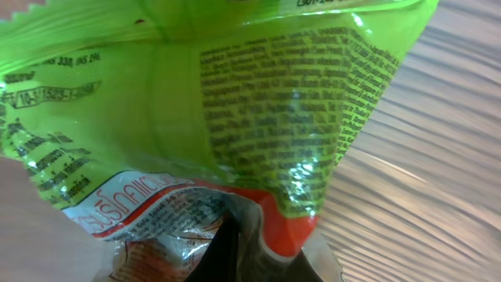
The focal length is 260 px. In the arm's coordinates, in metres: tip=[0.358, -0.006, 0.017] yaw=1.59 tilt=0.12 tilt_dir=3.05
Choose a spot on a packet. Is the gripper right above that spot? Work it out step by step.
Packet: pixel (186, 106)
Going straight down, the gripper lands at: (249, 195)
Offset right in the picture ≈ -0.022 m
Offset up in the picture ≈ 0.046 m
Picture right, in the arm's axes = (cos(yaw), sin(yaw)) = (cos(1.59), sin(1.59)) = (-0.019, 1.000)
Picture up, in the arm's axes = (-sin(yaw), cos(yaw)) = (-1.000, -0.019)
Move = offset right * picture right + offset up * picture up = -0.022 * (-0.019, 1.000) + 0.046 * (-1.000, -0.019) = (-0.046, -0.023) m
New position = tip + move = (0.358, -0.006) + (-0.046, -0.023) = (0.312, -0.029) m
Distance to move = sqrt((-0.046)^2 + (-0.023)^2) = 0.051 m
Lined up (within 0.02 m)? 0.051 >= 0.02, so no
